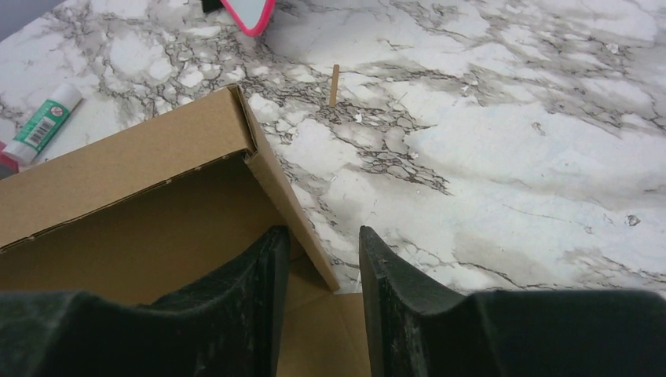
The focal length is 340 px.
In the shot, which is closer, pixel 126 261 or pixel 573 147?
pixel 126 261

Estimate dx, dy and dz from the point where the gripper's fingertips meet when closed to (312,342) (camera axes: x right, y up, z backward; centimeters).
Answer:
(-0.7, -6.5, -3.8)

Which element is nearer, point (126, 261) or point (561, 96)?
point (126, 261)

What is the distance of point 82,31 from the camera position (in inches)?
15.80

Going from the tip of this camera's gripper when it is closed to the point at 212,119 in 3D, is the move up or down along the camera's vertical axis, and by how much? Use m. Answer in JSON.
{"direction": "up", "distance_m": 0.039}

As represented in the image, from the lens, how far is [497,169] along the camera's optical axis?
0.225m

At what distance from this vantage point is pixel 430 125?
252 millimetres

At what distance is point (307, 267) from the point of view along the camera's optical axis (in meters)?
0.209

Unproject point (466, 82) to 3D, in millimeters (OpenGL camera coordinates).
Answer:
(104, 85, -267)

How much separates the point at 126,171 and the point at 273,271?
52mm

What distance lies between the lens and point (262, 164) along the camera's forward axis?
94 mm

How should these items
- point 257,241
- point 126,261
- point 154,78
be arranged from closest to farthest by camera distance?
point 257,241, point 126,261, point 154,78

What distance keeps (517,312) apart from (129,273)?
0.164m

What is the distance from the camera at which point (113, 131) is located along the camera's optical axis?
0.303 metres

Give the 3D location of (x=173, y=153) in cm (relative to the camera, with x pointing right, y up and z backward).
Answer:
(-4.3, 1.0, -9.1)

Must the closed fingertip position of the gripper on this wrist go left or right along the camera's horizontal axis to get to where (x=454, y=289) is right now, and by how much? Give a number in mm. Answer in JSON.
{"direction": "right", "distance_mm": 73}

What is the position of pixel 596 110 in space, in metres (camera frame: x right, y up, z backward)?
(0.183, 0.056, -0.236)

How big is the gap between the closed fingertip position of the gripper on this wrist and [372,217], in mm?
79

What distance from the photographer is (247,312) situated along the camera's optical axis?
0.268 feet

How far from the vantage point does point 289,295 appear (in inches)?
7.95

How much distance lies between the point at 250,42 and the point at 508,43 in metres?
0.236

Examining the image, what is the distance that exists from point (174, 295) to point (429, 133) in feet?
0.697

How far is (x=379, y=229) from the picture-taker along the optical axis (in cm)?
21.7

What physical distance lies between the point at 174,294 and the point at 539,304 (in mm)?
71

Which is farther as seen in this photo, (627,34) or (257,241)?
(627,34)

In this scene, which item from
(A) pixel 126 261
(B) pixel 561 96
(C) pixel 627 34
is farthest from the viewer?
(C) pixel 627 34

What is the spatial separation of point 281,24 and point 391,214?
0.782 feet
